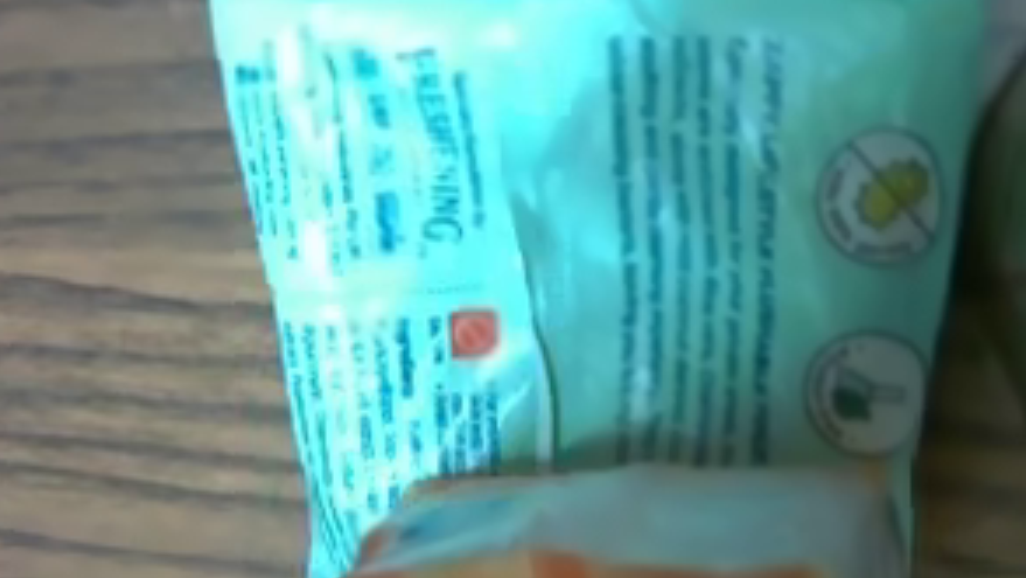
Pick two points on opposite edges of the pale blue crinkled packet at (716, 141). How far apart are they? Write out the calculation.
Actual size ≈ 7.3 cm
Edge pixels: (256, 218), (974, 99)
Size in pixels = √((974 - 256)² + (218 - 99)²) = 728 px
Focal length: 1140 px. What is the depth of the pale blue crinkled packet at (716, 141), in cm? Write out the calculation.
Distance = focal length × actual size / size in pixels = 1140 × 7.3 / 728 = 11.4 cm
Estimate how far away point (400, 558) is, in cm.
10.5
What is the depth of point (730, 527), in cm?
10.1
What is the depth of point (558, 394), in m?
0.120
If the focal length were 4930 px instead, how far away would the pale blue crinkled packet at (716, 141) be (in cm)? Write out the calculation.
Distance = focal length × actual size / size in pixels = 4930 × 7.3 / 728 = 49.4 cm
